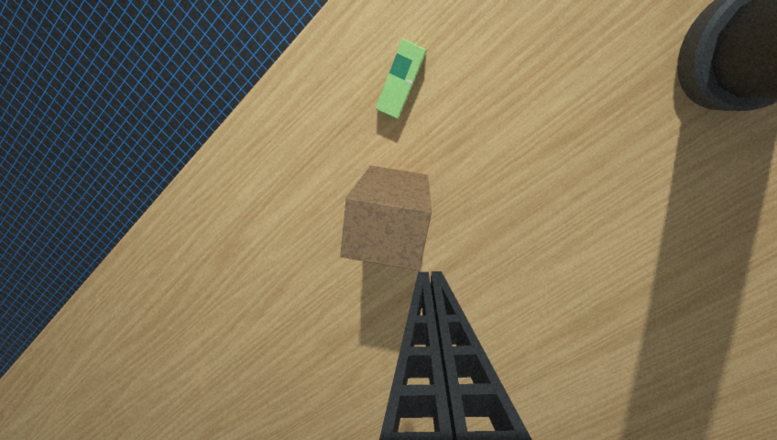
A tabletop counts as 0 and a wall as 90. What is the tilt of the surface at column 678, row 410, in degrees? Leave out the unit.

0

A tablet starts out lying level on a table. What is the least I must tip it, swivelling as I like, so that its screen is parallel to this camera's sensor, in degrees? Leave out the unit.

21

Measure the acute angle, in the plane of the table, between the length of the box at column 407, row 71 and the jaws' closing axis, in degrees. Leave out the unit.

65

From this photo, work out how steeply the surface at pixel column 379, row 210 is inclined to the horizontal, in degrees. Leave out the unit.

0

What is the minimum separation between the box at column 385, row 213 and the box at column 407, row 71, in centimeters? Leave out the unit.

4.6

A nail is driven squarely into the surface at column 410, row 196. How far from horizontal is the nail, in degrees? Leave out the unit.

0

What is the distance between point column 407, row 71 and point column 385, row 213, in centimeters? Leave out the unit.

12.8

